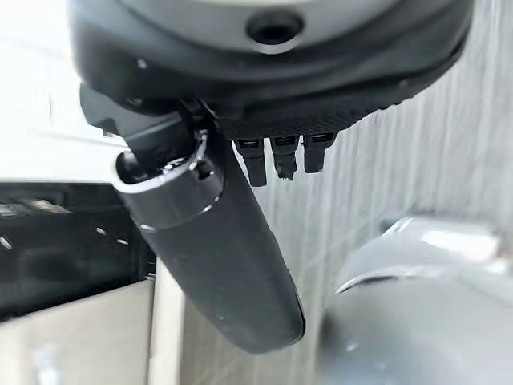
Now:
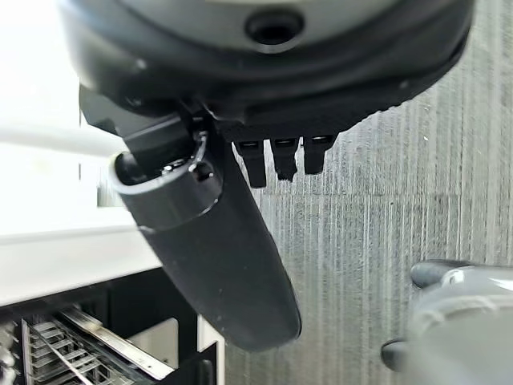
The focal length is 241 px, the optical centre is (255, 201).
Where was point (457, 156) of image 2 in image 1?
hidden
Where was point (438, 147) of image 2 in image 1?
hidden
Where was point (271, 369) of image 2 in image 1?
hidden
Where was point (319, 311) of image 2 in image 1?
[280, 228]
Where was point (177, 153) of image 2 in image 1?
on the gripper
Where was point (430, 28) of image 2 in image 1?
on the gripper
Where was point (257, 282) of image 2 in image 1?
on the gripper
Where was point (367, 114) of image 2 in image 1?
on the gripper
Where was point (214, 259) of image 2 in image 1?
on the gripper
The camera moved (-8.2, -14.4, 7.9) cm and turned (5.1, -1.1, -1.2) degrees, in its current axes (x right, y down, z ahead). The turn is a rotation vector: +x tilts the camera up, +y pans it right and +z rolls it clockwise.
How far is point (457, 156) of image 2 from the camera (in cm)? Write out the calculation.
Same point in image 1: hidden, so can't triangulate
Depth by eye ≈ 51.7 cm
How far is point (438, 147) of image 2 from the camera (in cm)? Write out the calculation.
Same point in image 1: hidden, so can't triangulate
Depth by eye ≈ 53.4 cm
